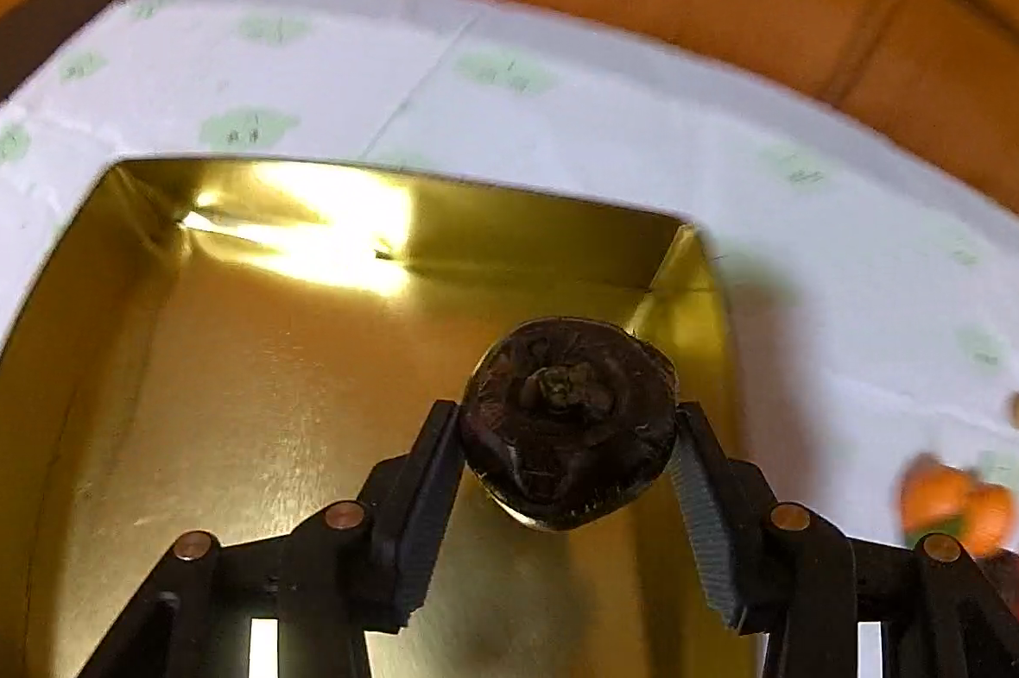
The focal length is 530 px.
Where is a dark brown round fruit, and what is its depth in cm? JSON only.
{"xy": [567, 423], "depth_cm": 10.2}
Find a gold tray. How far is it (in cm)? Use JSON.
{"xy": [164, 389], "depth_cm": 17.1}
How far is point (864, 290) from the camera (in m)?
0.28
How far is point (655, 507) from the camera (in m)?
0.19
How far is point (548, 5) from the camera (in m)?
0.39
